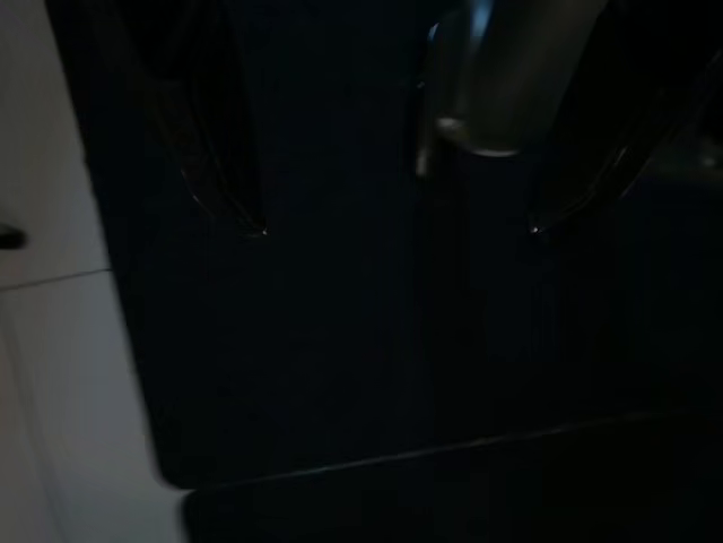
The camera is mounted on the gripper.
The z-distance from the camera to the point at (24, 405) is 30.1 inches.
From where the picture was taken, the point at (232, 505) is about 30.1 inches away.
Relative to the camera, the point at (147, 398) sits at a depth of 29.2 inches.
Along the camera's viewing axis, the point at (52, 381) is 29.6 inches out.
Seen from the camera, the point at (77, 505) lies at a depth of 30.3 inches.
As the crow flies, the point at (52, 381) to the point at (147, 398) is 6.6 inches.
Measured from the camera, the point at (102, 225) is 28.1 inches away.
